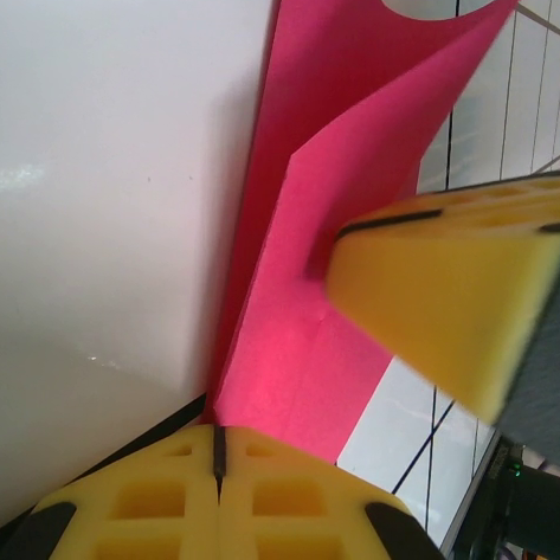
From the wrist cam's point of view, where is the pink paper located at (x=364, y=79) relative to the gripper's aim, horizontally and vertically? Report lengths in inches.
1.3 inches to the right, then 2.6 inches up
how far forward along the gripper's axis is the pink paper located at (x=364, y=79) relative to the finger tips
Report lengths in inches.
2.0 inches
